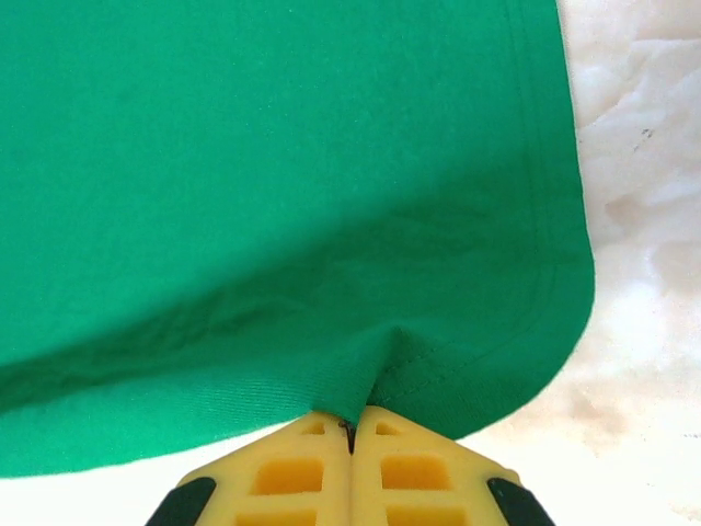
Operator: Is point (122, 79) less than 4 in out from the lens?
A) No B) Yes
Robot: A)
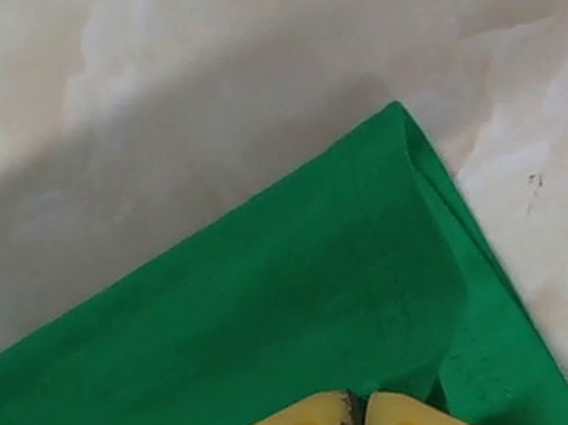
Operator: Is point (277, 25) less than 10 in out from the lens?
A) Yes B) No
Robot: A)
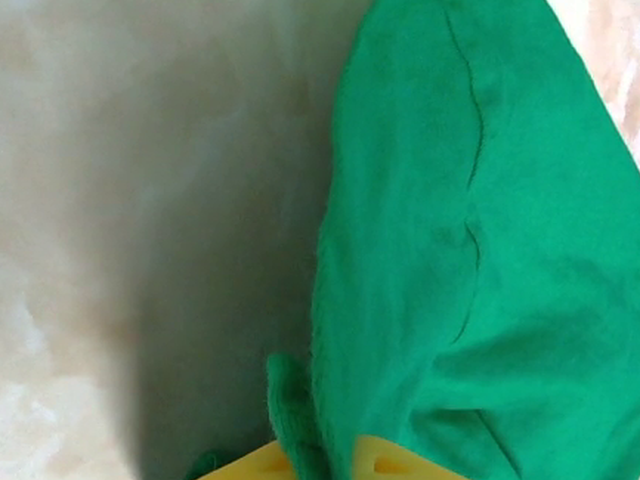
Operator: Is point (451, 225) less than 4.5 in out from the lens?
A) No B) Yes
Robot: A)
